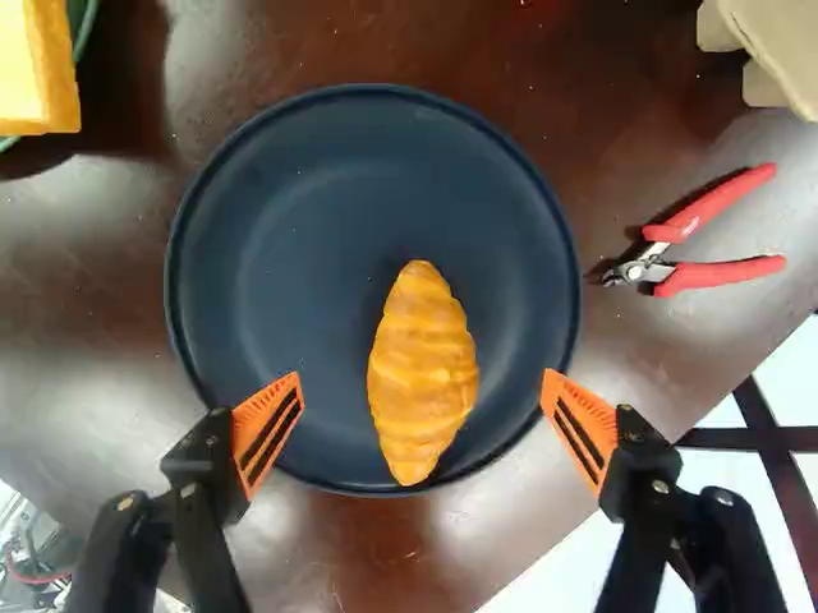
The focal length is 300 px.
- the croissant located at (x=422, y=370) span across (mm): 65
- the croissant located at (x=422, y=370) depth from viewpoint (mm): 166
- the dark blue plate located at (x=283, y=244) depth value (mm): 198
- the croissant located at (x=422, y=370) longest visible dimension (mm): 139
